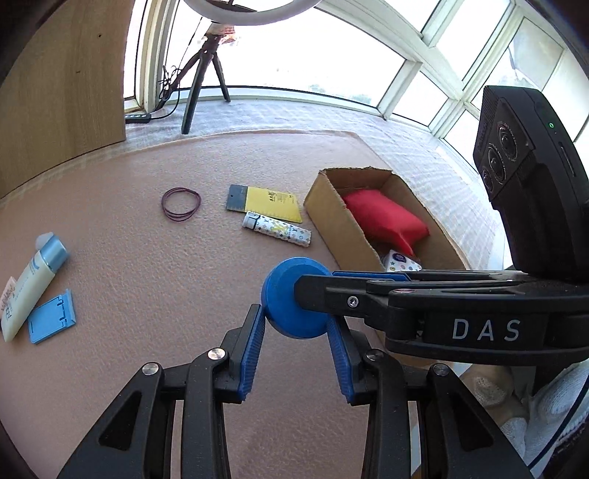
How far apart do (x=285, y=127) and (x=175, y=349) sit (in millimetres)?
483

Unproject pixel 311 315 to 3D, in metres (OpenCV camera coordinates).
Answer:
(0.008, 0.035, 0.110)

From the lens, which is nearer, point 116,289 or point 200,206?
point 116,289

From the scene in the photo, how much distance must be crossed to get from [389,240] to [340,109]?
64.2 cm

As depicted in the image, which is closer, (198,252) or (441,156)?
(198,252)

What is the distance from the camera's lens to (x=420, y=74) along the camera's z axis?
2.399 feet

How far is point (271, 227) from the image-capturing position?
0.28 m

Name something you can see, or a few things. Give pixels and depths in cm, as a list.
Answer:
- blue disc (281, 301): 11.0 cm
- red pouch (387, 217): 30.2 cm
- mat (154, 258): 21.5 cm
- box (324, 206): 29.4 cm

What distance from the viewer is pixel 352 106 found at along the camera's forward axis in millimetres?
730

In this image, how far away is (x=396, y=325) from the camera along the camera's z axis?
68mm

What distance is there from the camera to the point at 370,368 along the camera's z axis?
2.79 inches

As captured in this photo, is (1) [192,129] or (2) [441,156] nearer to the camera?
(1) [192,129]

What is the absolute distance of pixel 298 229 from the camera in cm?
29.4

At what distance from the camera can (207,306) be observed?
212 mm

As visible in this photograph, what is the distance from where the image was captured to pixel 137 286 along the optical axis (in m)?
0.19

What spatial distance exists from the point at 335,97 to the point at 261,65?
1.106ft

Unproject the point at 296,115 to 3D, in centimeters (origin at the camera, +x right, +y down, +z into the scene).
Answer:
(0.3, -35.4, 53.5)

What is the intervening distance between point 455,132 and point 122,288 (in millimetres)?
1907
